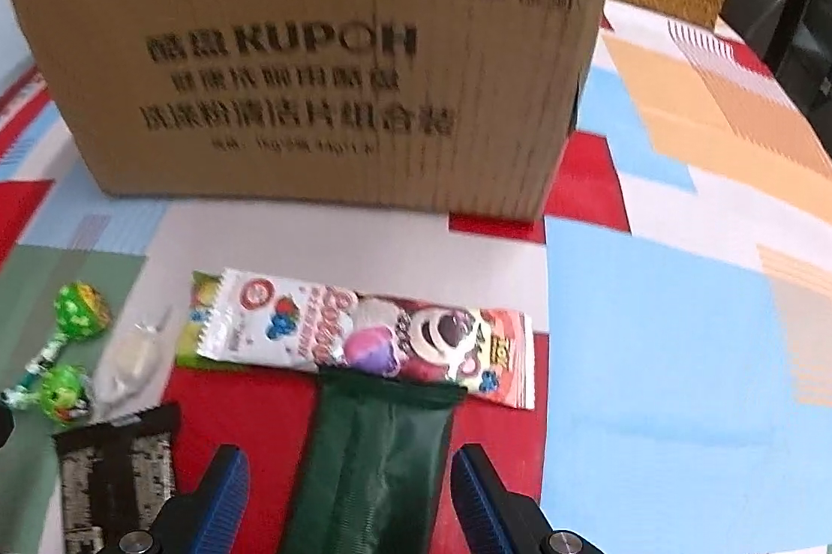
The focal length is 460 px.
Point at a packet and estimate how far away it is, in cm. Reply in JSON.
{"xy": [115, 467], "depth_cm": 14.7}
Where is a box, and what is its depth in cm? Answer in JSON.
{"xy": [386, 34], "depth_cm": 13.1}
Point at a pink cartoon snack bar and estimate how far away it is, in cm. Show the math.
Pixel: (274, 321)
Edge pixels: (209, 311), (533, 362)
Size in the image = sqrt((533 - 209)^2 + (362 - 311)^2) = 328 px
Actual size ≈ 12.8 cm
Depth = focal length * actual size / size in the image = 460 * 12.8 / 328 = 18.0 cm
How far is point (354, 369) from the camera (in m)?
0.164
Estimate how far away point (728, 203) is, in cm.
21.3
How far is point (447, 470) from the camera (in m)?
0.154
